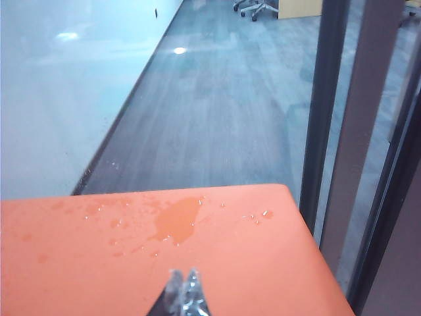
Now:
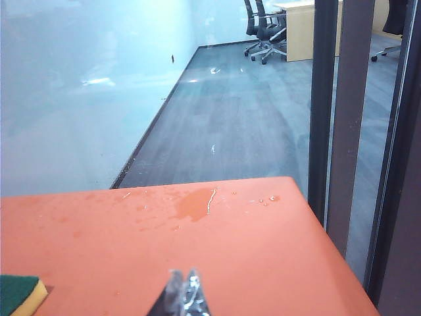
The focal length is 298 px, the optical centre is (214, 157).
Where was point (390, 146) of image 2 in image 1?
[396, 152]
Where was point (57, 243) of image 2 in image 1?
[19, 272]
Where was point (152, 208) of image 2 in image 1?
[129, 224]
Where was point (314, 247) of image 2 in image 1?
[313, 284]
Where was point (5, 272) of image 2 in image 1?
out of view
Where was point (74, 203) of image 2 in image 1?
[39, 214]
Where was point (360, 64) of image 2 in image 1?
[379, 71]
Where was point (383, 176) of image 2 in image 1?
[385, 182]
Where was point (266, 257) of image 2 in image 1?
[259, 297]
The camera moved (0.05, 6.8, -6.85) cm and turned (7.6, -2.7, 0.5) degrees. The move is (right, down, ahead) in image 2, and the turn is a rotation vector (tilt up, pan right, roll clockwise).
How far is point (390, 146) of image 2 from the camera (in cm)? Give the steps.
Match in image 1: (396, 152)
Lens distortion: small
Corrected for the turn = (396, 152) rotated by (-7.6, 2.7, -0.5) degrees = (417, 190)
Shift in y = 190 - 146 = 44 px
Pixels from centre = 190 - 157 = 33 px
Depth = (focal length * move down - pixels from centre * move ahead) / shift = (298 * 6.8 - 33 * (-6.85)) / 44 = (2026.4 - (-226.05)) / 44 = 2252.45 / 44 = 51.2 cm
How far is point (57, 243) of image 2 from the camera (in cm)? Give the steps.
Match in image 1: (19, 272)
Lens distortion: small
Corrected for the turn = (19, 272) rotated by (-7.6, 2.7, -0.5) degrees = (28, 318)
Shift in y = 318 - 243 = 75 px
Pixels from centre = 318 - 157 = 161 px
Depth = (focal length * move down - pixels from centre * move ahead) / shift = (298 * 6.8 - 161 * (-6.85)) / 75 = (2026.4 - (-1102.85)) / 75 = 3129.25 / 75 = 41.7 cm
